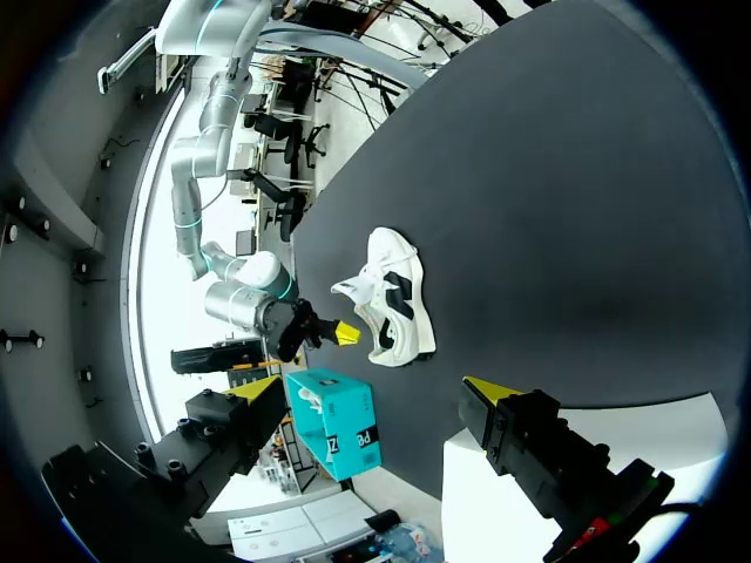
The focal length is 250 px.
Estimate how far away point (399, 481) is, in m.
1.803
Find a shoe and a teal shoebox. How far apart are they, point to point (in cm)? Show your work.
Shoe: at (384, 292), depth ≈ 45.0 cm
Teal shoebox: at (340, 434), depth ≈ 58.7 cm
Difference in the image plane ≈ 40.6 cm
Depth difference = 58.7 - 45.0 = 13.7 cm
Straight-line distance = sqrt(difference in the image plane^2 + depth difference^2) = sqrt(40.6^2 + 13.7^2) = 42.8 cm
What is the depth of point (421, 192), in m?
0.472
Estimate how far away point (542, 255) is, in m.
0.283
